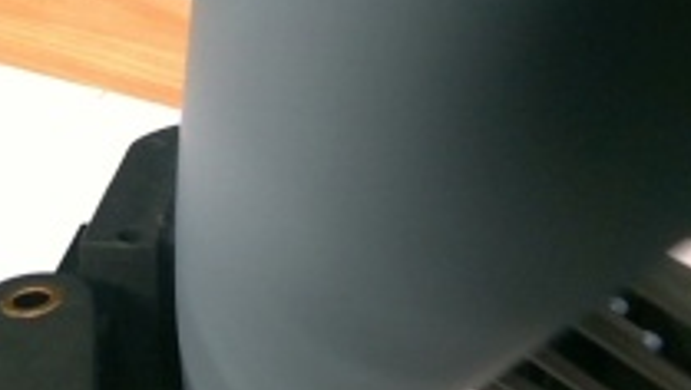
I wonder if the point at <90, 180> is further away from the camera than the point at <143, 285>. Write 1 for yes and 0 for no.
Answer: 1
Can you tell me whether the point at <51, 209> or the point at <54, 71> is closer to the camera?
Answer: the point at <51, 209>
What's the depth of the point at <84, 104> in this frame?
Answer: 36.8 cm
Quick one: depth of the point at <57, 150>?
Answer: 35.1 cm
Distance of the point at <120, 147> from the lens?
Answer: 35.1 cm
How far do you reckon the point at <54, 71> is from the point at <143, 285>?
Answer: 37.0 cm
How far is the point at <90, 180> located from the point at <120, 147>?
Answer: 2.3 cm
